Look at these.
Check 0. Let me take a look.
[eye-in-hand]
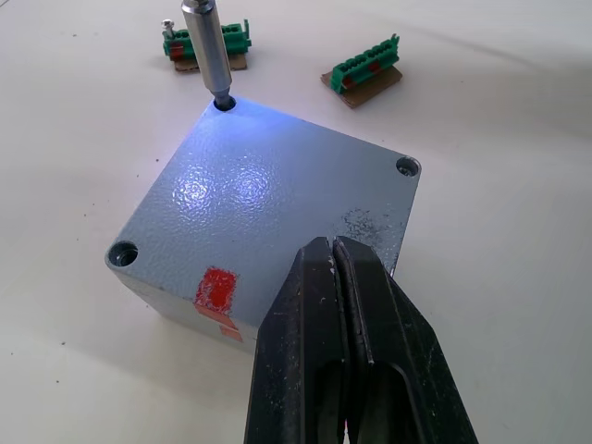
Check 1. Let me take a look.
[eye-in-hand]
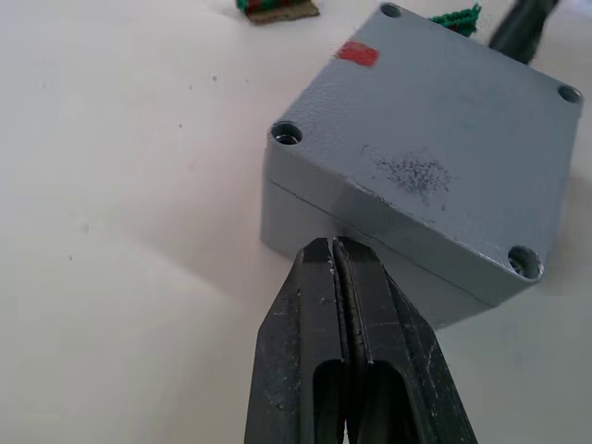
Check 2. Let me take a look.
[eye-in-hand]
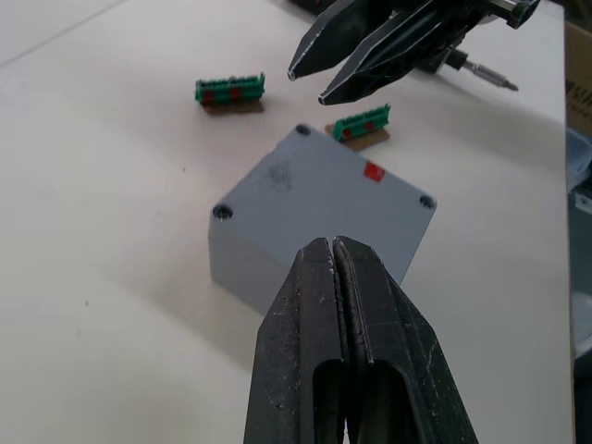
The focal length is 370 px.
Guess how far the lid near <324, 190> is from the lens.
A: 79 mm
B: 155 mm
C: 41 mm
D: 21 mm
B: 155 mm
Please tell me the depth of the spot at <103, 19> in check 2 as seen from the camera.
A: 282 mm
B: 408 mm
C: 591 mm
A: 282 mm
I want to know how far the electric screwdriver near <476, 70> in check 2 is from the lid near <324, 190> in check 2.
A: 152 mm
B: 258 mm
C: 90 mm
B: 258 mm
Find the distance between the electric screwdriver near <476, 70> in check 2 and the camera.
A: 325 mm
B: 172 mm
A: 325 mm
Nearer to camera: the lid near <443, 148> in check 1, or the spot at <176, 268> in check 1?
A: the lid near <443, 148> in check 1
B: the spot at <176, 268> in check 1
A: the lid near <443, 148> in check 1
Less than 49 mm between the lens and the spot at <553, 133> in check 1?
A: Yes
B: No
B: No
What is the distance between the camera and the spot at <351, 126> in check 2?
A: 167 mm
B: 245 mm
B: 245 mm
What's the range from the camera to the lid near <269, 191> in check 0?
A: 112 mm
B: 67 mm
A: 112 mm
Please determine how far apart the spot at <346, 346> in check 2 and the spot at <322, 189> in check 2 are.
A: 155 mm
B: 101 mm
B: 101 mm
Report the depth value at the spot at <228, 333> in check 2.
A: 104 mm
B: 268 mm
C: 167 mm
C: 167 mm
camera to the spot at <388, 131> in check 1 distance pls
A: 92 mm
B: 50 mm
A: 92 mm
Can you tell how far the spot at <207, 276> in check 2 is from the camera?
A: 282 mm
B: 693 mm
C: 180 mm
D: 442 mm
C: 180 mm
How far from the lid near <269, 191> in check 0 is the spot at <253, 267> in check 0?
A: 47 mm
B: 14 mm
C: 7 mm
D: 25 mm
D: 25 mm
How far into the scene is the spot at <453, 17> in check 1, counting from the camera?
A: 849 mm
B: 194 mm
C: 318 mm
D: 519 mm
B: 194 mm
